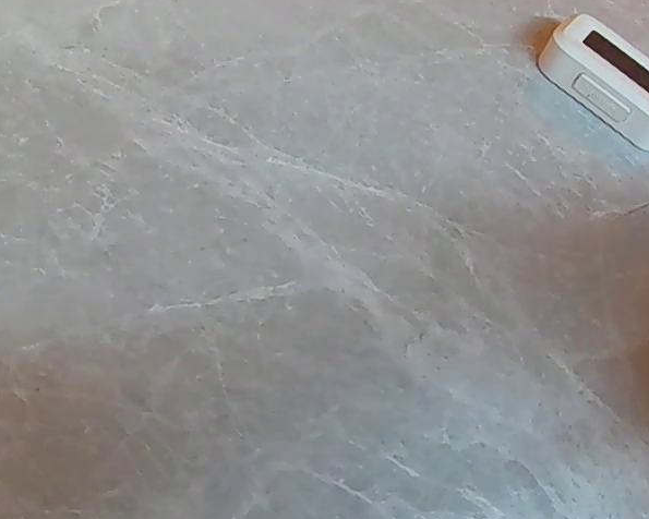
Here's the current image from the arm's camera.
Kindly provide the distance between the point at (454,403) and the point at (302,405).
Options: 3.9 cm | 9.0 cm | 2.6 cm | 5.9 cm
5.9 cm

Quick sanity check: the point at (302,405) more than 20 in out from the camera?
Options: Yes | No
No

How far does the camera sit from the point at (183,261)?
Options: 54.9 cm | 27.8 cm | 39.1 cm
27.8 cm

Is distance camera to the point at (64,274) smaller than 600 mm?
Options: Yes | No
Yes

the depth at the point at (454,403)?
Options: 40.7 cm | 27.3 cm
27.3 cm

